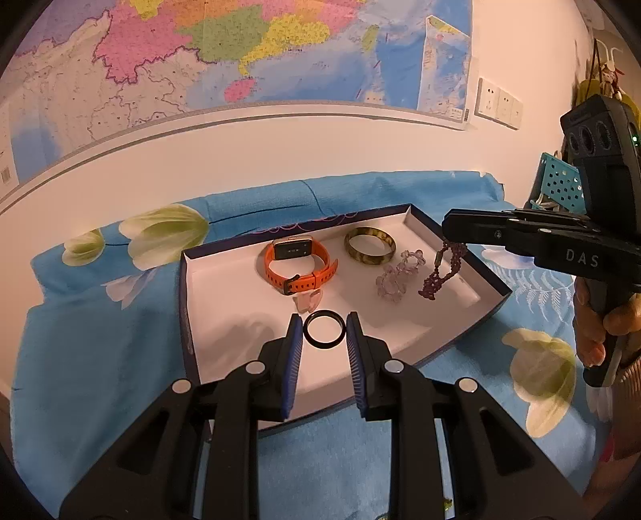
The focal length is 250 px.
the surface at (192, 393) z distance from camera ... 6.2 centimetres
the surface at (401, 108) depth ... 32.0 centimetres
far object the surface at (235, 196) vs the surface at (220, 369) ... the surface at (235, 196)
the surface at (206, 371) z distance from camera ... 15.9 centimetres
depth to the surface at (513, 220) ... 11.2 centimetres
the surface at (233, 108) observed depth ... 23.7 centimetres
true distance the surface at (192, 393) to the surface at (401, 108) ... 41.4 centimetres
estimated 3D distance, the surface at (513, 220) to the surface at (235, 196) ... 29.4 centimetres
